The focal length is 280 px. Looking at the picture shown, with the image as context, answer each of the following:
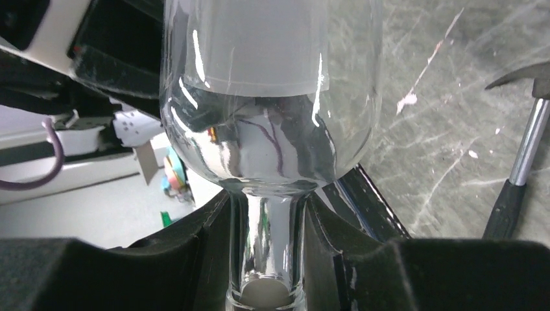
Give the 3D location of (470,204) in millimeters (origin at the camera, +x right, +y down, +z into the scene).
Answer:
(173, 46, 254)

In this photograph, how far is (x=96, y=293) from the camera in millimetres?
40

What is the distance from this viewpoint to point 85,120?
29.4cm

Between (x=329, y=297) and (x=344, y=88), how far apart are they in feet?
0.23

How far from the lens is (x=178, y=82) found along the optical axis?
0.10 meters

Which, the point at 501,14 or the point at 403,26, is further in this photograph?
the point at 403,26

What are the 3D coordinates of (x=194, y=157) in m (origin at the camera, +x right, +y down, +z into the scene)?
(-0.032, 0.001, 0.104)

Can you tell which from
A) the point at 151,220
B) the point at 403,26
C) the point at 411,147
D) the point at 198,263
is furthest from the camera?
the point at 151,220

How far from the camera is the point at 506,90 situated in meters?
0.21

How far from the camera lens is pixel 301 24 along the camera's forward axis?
0.10 m

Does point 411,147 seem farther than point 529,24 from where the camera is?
Yes

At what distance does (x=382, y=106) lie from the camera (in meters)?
0.33

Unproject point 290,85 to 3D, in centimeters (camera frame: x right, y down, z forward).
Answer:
(0.3, -2.4, 9.7)

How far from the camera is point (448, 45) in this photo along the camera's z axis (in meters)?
0.24

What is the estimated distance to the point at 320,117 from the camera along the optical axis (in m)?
0.10

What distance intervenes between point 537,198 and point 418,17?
178 millimetres

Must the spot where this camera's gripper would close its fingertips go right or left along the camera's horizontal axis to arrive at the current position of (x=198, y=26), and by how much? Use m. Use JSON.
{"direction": "left", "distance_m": 0.023}

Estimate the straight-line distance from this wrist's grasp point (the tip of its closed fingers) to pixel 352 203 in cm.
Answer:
30.8

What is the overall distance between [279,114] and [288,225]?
49 millimetres

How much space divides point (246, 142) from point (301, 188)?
29mm

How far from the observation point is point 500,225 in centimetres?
22.3

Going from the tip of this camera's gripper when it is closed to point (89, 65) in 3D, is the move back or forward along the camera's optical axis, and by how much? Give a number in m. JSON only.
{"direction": "forward", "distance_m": 0.022}

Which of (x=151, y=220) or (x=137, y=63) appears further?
(x=151, y=220)

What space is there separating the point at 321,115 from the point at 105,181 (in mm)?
4084

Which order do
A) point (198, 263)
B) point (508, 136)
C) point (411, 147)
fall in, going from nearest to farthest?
point (198, 263)
point (508, 136)
point (411, 147)

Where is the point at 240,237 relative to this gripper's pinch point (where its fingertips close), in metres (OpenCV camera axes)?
(-0.011, 0.017, -0.030)

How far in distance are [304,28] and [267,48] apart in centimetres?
1.5
